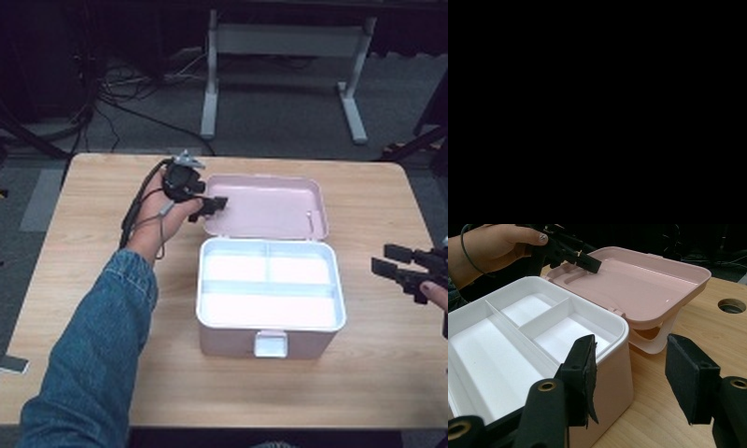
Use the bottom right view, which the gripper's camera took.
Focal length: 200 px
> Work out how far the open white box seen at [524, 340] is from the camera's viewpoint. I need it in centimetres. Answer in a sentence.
The camera depth at the open white box seen at [524, 340] is 22.2 centimeters.
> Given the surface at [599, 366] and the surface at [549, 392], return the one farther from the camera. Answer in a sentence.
For the surface at [599, 366] versus the surface at [549, 392], the deeper object is the surface at [599, 366].
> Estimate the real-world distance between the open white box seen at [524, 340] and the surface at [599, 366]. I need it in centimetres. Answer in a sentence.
distance from the open white box seen at [524, 340] to the surface at [599, 366] is roughly 9.5 centimeters
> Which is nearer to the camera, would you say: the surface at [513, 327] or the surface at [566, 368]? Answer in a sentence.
In the depth comparison of the surface at [513, 327] and the surface at [566, 368], the closer one is the surface at [566, 368].
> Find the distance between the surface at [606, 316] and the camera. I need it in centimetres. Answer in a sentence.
The picture puts the surface at [606, 316] at a depth of 21.9 centimeters.
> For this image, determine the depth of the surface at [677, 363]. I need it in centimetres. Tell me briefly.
The camera depth at the surface at [677, 363] is 8.3 centimeters.
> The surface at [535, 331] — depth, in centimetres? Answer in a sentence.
The surface at [535, 331] appears at a camera distance of 24.6 centimeters.
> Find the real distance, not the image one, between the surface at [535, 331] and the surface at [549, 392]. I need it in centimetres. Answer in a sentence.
The real-world distance between the surface at [535, 331] and the surface at [549, 392] is approximately 19.2 centimeters.
